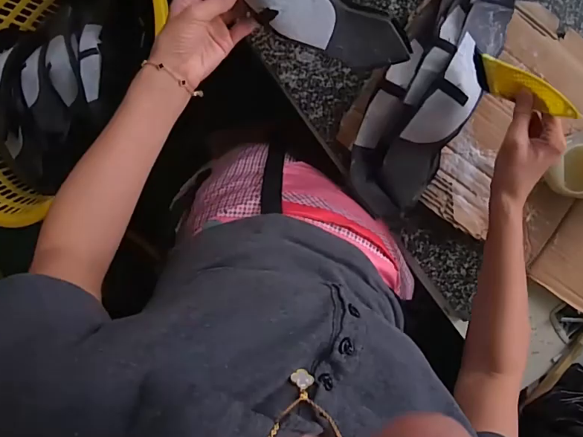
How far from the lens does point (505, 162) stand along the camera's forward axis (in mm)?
424

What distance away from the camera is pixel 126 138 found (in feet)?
1.22

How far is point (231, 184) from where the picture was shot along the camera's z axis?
21.28 inches

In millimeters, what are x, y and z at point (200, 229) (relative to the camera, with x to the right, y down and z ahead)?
(-96, 14, 476)

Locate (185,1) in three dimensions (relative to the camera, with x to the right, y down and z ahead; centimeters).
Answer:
(-10.5, -20.0, 38.8)

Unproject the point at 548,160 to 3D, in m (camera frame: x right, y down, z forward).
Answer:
(0.260, -0.050, 0.408)

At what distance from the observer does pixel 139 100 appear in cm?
37.1

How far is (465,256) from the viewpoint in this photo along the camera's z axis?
0.59 m

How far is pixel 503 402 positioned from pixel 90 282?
14.85 inches

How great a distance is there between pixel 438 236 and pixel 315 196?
0.19 m

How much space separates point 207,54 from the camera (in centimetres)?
40.0

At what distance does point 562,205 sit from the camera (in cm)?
55.1

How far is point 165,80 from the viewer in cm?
37.6

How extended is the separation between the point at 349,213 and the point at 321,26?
203mm

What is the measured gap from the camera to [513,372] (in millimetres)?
396
